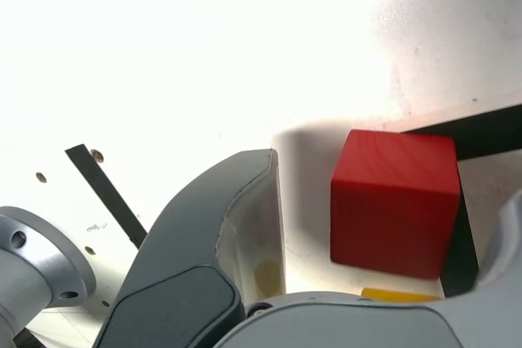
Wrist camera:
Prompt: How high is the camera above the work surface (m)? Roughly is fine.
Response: 0.14m.

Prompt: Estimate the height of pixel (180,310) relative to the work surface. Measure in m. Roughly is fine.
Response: 0.11m.

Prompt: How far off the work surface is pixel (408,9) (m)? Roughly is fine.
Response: 0.00m.

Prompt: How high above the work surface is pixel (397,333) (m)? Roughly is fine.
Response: 0.10m.

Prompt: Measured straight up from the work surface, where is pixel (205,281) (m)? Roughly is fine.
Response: 0.10m.

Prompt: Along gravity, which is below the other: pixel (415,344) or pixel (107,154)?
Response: Pixel (107,154).

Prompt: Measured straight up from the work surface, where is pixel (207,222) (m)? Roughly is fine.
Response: 0.08m.

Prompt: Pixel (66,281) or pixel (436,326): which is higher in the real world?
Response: Pixel (436,326).

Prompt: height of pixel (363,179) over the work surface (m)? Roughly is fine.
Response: 0.04m.

